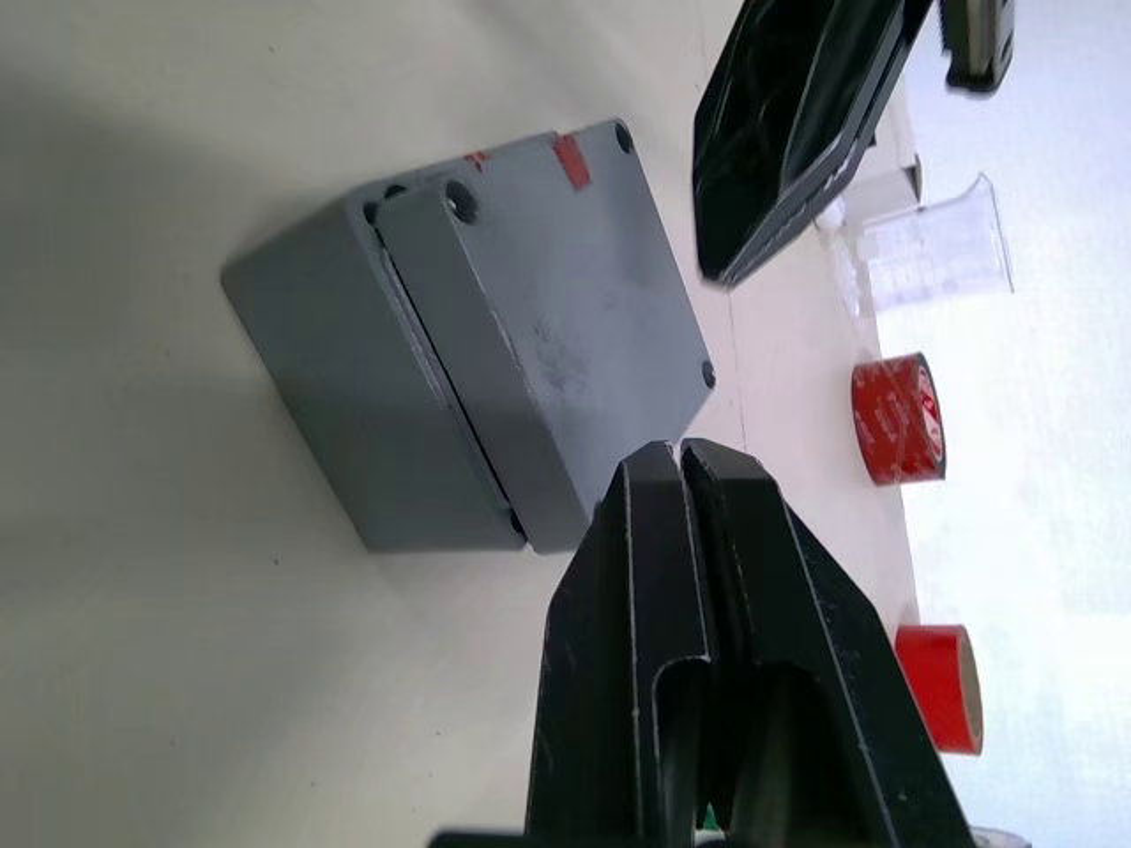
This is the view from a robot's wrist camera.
> Find any box and give the pixel.
(410, 363)
